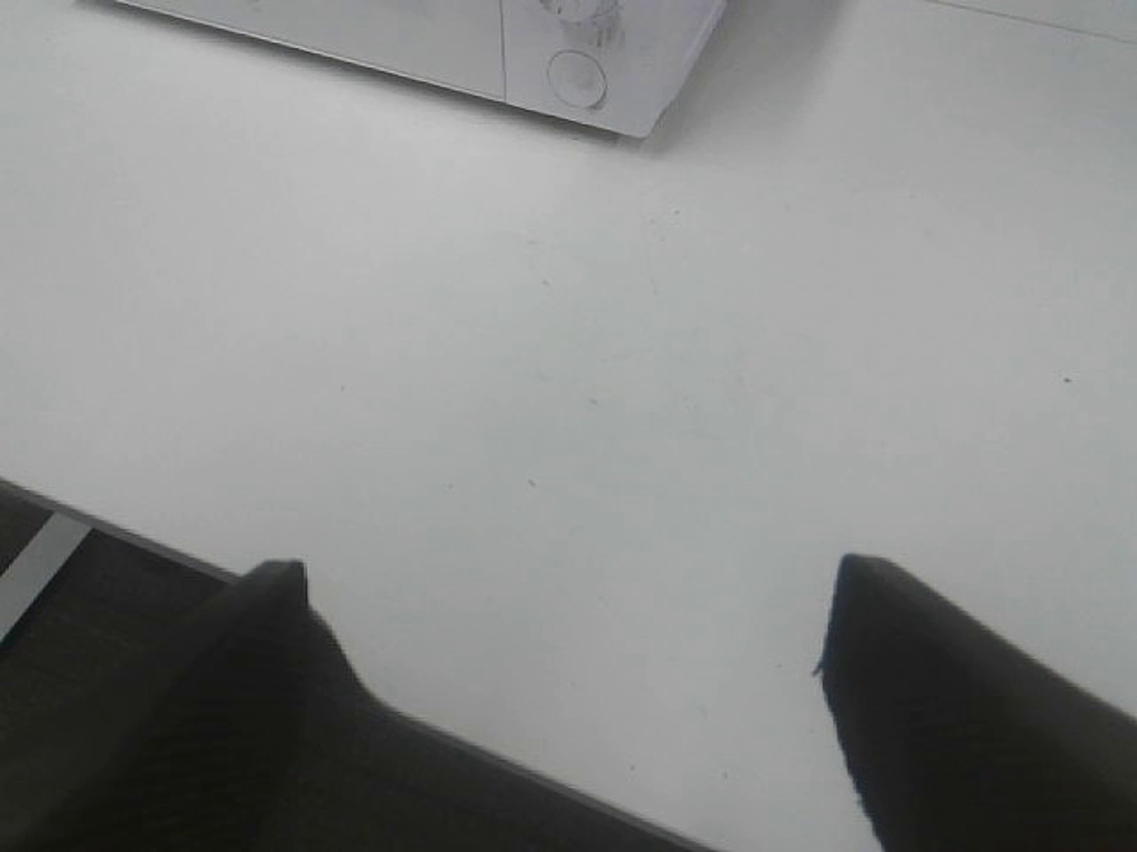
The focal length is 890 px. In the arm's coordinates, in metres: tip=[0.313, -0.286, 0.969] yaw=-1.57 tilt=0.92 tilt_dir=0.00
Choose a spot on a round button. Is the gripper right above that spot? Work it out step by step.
Round button: at (576, 77)
Spot straight below the gripper: (547, 829)
Gap right in the image ≈ 0.012 m
Gap up in the image ≈ 0.385 m
Image right, in the arm's axes = (cos(yaw), sin(yaw)) = (cos(-1.57), sin(-1.57)) = (0.001, -1.000)
Image up, in the arm's axes = (-sin(yaw), cos(yaw)) = (1.000, 0.001)
Move = gap right × image right + gap up × image up = 0.012 × (0.001, -1.000) + 0.385 × (1.000, 0.001) = (0.385, -0.012) m
Goal = tip + move = (0.313, -0.286) + (0.385, -0.012) = (0.698, -0.298) m
Distance to move = √(0.385² + (-0.012)²) = 0.385 m
Lined up (within 0.02 m)? 0.385 ≥ 0.02, so no
